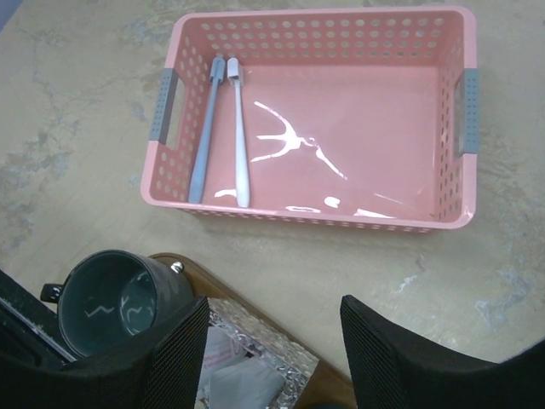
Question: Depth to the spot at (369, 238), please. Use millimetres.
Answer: Around 384 mm.

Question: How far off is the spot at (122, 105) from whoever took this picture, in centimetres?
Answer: Around 48.6 cm.

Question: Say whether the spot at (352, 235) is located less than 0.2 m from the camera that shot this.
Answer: Nope

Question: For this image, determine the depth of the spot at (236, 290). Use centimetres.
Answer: Depth: 39.8 cm.

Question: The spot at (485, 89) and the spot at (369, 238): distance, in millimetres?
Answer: About 207 mm apart.

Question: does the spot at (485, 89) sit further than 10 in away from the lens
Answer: Yep

